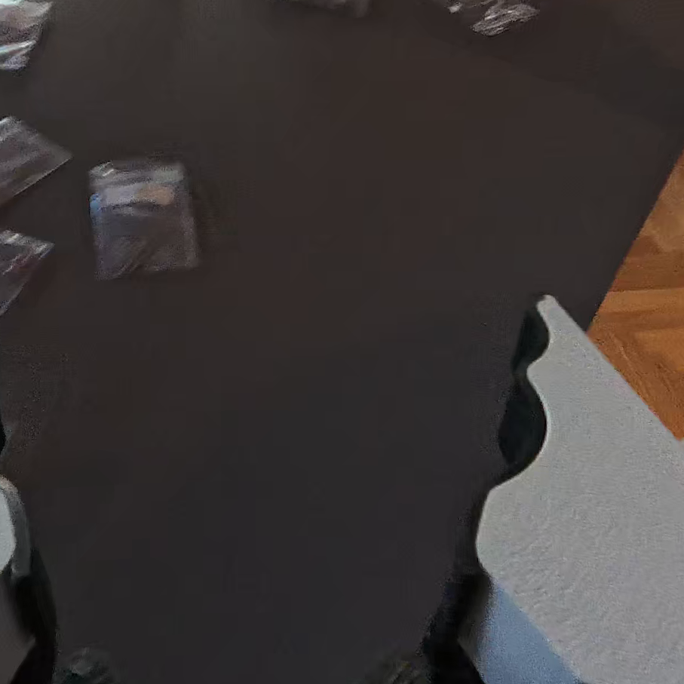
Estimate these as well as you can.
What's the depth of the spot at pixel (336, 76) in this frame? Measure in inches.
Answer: That's 13.4 inches.
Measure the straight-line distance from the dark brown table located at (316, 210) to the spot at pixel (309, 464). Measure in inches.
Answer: Straight line: 4.9 inches.
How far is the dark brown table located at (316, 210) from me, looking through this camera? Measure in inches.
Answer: Depth: 11.0 inches.
